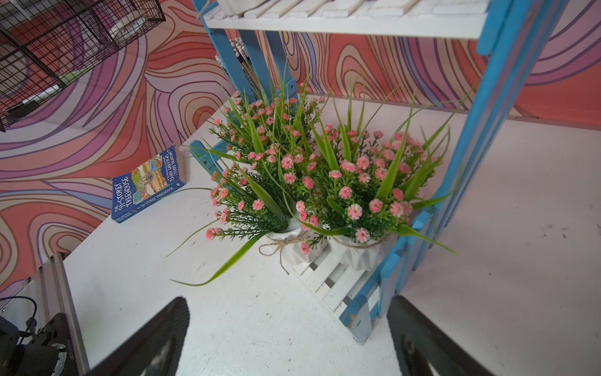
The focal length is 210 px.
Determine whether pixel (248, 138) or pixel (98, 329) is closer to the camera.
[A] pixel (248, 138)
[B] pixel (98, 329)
[A] pixel (248, 138)
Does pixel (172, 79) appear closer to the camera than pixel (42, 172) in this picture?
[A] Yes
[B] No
[B] No
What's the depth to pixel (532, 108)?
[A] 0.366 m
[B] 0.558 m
[A] 0.366 m
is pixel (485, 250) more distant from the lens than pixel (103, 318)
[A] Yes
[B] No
[B] No
